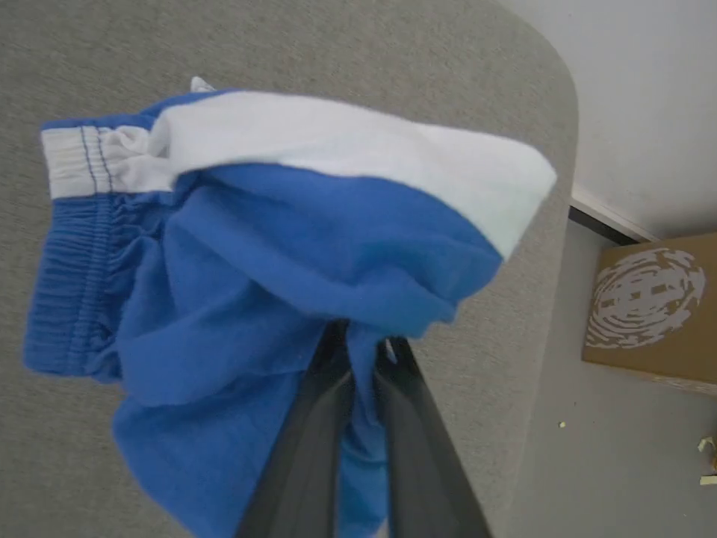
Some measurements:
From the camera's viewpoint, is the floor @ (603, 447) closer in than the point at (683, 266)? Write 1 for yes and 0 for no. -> 0
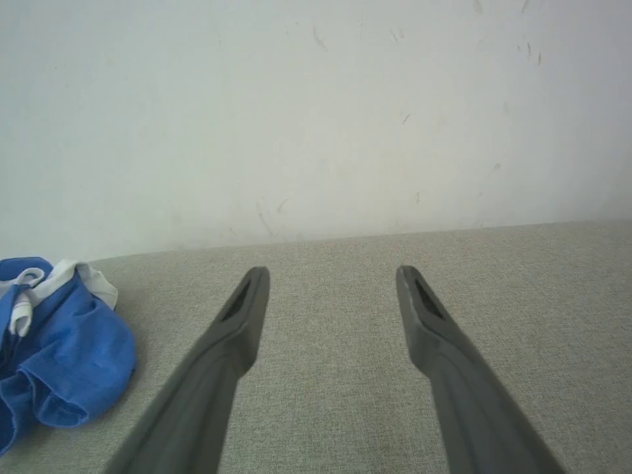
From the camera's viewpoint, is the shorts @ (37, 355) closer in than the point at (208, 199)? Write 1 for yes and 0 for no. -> 1
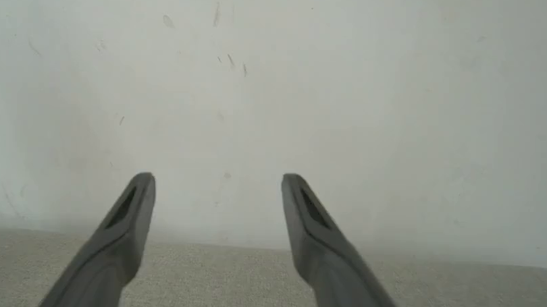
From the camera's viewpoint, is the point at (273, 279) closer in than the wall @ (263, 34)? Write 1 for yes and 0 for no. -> 1
